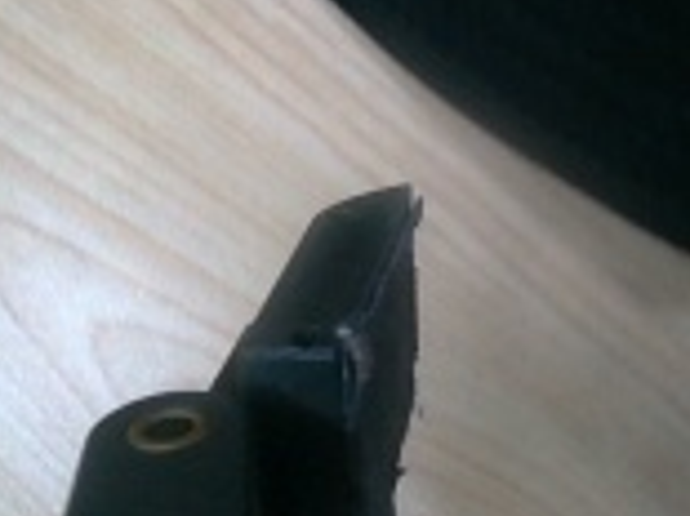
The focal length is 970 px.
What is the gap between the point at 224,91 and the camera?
0.17 m

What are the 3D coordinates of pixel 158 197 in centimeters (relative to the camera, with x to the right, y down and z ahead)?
(-2.9, -1.0, 16.4)

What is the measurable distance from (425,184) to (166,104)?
0.149 feet

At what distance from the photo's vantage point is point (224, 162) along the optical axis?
0.536 ft

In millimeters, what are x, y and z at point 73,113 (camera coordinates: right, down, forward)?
(-44, -24, 169)

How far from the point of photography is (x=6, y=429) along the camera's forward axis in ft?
0.53

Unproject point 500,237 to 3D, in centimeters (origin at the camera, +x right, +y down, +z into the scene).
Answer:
(2.5, -0.3, 15.4)

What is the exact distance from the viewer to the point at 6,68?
17.2 centimetres

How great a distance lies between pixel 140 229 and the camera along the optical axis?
0.16 meters

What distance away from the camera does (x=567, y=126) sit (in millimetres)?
143

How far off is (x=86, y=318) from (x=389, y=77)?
62 mm

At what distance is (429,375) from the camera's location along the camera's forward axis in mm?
152

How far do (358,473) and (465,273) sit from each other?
8.0 cm

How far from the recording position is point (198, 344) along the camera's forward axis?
6.23 inches

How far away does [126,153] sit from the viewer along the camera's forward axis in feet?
0.55

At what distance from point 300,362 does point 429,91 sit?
9.4cm

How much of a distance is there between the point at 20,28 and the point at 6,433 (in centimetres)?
6.7

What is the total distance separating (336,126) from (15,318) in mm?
59
